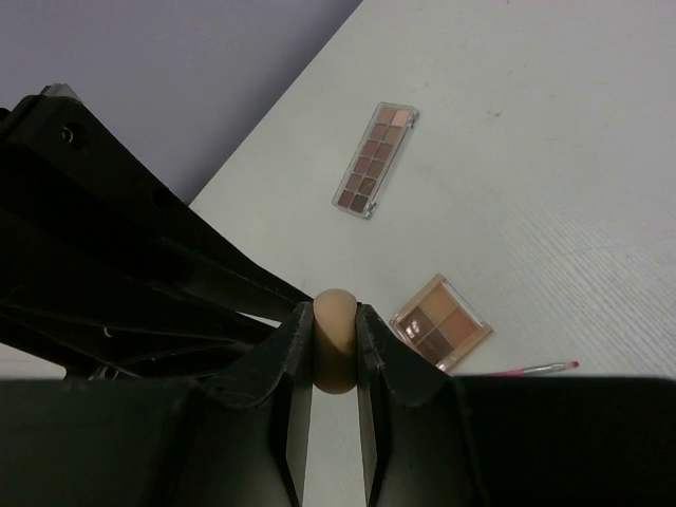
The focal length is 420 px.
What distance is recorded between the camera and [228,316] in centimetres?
14.6

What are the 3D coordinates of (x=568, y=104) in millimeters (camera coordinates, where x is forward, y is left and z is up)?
(350, -199, 126)

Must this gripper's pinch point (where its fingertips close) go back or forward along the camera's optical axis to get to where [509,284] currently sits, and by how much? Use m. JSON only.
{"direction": "forward", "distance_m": 0.192}

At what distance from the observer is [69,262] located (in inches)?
4.72

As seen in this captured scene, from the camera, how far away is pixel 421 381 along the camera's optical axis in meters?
0.077

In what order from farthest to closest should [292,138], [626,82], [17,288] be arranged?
[292,138] → [626,82] → [17,288]

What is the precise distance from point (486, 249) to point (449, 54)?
22.4cm

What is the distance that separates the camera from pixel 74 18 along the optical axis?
462 mm

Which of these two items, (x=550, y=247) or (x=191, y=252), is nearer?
(x=191, y=252)

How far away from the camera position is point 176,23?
0.510 metres

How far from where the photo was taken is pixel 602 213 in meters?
0.314

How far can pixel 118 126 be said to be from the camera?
0.570 meters

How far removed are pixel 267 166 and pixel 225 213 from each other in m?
0.097

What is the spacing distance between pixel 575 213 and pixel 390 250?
165 millimetres

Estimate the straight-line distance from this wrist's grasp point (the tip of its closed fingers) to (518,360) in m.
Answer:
0.233

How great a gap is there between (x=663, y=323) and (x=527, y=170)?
0.154 meters

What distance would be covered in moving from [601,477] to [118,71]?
0.622 meters

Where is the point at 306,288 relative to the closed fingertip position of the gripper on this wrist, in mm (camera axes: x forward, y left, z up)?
(323, 31, -21)

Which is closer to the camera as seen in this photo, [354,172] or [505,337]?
[505,337]

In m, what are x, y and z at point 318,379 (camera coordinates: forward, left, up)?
(0.131, 0.005, -0.040)

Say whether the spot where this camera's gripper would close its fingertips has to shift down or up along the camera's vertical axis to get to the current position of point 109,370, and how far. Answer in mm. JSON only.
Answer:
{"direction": "down", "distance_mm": 27}

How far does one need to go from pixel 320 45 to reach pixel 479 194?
372 mm

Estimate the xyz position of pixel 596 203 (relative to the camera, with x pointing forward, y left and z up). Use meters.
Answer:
(0.318, -0.202, 0.037)

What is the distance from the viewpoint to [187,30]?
1.705 ft

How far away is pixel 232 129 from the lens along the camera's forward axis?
649 mm

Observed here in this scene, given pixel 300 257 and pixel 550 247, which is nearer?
pixel 550 247

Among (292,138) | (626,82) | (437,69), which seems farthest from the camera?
(292,138)
